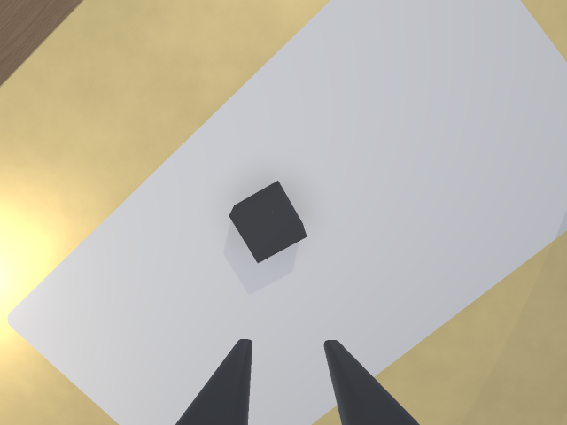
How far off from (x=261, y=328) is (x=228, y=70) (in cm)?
27.8

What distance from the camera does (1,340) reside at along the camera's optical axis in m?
0.45

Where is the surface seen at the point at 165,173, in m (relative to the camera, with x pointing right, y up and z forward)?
(-0.123, 0.040, 0.410)

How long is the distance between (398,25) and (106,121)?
301 millimetres

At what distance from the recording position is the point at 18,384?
1.502 ft

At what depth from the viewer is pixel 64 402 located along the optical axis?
1.523 ft

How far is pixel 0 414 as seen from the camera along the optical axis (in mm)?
466

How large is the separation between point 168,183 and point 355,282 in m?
0.23

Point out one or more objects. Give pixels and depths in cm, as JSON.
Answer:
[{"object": "cube", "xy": [267, 222], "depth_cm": 36.9}]

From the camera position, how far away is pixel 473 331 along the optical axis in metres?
0.46

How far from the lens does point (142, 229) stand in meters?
0.42

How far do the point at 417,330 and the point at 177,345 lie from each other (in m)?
0.27

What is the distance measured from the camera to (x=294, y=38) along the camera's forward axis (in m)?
0.39

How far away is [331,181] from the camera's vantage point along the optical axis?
417mm

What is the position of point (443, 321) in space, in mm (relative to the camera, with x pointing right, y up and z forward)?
(175, -120, 452)
